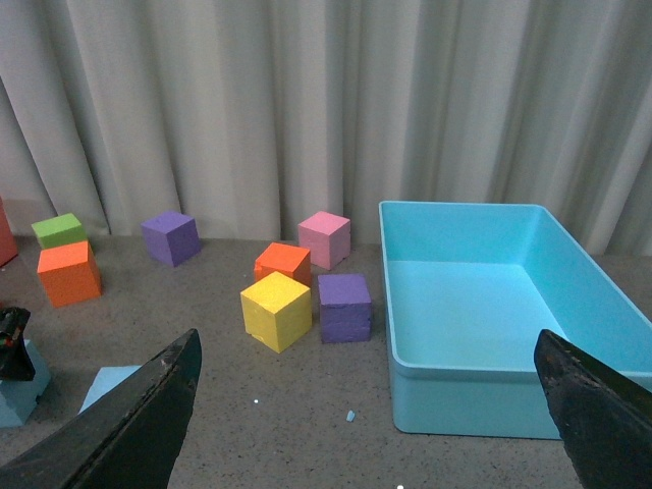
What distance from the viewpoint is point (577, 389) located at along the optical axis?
0.270 ft

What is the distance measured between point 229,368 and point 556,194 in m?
0.57

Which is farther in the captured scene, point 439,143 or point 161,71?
point 439,143

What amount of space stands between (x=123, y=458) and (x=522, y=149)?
72.3cm

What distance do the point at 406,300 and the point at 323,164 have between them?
247 mm

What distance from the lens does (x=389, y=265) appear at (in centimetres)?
64.0

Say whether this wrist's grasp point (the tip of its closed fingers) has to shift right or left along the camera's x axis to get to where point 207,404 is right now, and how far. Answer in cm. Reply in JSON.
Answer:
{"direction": "left", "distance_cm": 13.0}

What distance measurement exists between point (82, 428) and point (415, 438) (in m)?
0.36

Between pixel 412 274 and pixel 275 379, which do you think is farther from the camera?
pixel 412 274

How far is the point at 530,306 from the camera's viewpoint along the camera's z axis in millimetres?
545

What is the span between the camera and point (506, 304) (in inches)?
21.64

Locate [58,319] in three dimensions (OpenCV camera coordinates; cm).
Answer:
(-35.5, 9.3, 53.2)

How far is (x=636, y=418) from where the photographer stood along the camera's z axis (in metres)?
0.07

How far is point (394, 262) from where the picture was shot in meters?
0.65

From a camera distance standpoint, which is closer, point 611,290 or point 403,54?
point 611,290

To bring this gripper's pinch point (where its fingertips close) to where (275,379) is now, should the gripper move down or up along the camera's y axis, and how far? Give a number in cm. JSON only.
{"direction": "down", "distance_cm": 11.9}

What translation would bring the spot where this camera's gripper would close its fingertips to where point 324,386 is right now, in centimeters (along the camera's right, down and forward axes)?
(-1.0, 12.4, 33.2)

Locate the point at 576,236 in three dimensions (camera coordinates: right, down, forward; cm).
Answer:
(44.2, -2.2, 71.3)

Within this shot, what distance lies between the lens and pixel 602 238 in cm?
68.4

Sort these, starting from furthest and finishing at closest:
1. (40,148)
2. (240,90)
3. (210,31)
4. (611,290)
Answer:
(40,148) → (240,90) → (210,31) → (611,290)

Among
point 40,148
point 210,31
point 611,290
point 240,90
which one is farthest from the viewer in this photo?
point 40,148

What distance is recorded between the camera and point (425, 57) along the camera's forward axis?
0.57 metres

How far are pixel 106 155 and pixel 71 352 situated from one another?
0.34 m

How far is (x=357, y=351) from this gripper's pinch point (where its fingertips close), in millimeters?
387

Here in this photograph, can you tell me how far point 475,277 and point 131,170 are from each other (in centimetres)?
56.3

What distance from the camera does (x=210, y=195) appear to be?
2.258ft

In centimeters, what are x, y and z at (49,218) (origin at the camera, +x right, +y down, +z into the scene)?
(-49.8, -5.6, 72.3)
